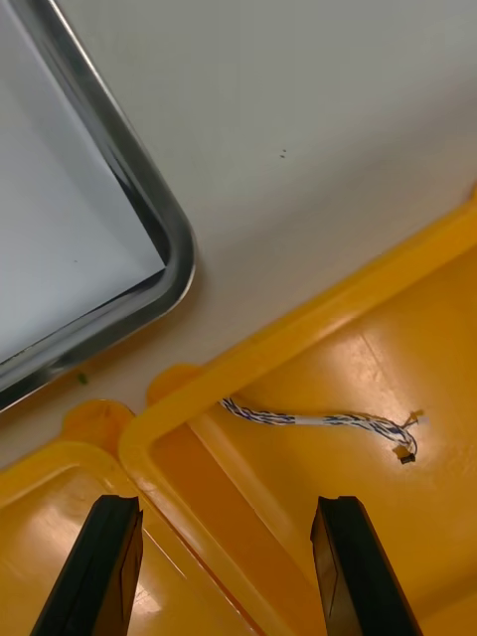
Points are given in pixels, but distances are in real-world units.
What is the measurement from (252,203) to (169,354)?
11.1 centimetres

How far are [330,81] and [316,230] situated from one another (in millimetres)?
84

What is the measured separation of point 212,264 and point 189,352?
6.0cm

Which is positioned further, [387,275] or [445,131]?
[445,131]

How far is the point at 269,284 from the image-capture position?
0.831 feet

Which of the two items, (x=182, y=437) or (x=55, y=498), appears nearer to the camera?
(x=182, y=437)

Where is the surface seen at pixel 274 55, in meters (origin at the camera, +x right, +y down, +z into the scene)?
(0.025, -0.148, 0.219)

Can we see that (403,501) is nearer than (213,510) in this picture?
No

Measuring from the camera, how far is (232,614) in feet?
0.773

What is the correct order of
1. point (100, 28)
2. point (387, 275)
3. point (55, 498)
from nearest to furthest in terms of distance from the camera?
point (387, 275)
point (100, 28)
point (55, 498)

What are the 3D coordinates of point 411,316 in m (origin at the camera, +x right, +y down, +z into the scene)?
(0.123, -0.001, 0.264)

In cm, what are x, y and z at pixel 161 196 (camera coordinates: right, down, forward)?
(-3.6, -6.3, 20.5)

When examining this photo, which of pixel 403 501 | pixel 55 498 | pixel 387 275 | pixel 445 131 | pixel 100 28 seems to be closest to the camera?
pixel 387 275

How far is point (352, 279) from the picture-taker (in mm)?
194

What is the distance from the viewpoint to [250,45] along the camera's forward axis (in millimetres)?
217

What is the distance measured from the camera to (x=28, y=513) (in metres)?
0.282

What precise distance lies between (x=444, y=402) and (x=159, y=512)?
21.1 cm

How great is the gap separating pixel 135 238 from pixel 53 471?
0.136m

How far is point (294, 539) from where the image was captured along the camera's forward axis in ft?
0.999

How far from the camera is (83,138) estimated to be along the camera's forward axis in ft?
0.723

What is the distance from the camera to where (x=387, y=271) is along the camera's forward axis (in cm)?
18.7

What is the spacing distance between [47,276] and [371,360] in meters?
0.218

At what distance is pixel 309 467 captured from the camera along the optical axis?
0.289m
